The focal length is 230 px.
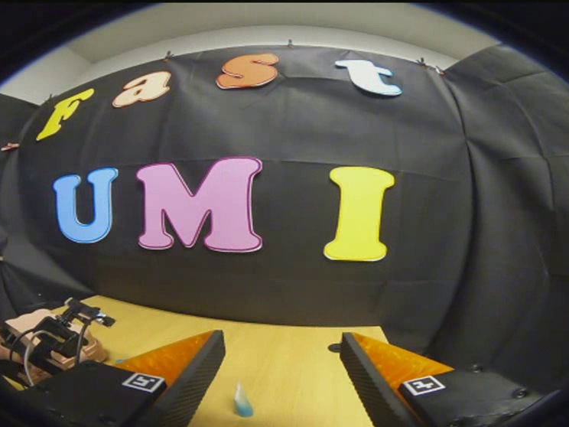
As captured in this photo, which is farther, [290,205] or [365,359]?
[290,205]

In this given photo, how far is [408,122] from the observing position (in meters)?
0.550

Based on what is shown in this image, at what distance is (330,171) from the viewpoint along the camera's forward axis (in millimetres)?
568

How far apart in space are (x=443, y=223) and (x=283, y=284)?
0.508 m

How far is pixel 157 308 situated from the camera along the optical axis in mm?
653

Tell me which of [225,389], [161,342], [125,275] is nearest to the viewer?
[225,389]

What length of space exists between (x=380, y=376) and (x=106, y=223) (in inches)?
32.43

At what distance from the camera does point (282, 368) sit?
41.7 centimetres

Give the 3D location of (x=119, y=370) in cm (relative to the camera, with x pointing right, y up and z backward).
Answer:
(-7.2, -7.0, -5.3)

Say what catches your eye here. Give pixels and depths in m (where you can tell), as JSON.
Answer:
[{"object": "tube", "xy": [242, 401], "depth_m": 0.242}, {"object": "suitcase", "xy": [28, 321]}]

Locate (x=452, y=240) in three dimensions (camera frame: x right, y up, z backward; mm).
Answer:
(504, -61, -548)

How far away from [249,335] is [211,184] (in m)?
0.489

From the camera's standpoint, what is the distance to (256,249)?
1.938ft

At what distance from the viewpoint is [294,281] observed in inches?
23.47

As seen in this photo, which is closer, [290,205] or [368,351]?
[368,351]

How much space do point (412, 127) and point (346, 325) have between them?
0.711 metres

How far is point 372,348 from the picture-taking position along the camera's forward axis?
0.102 m

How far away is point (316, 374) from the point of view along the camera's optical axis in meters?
0.389
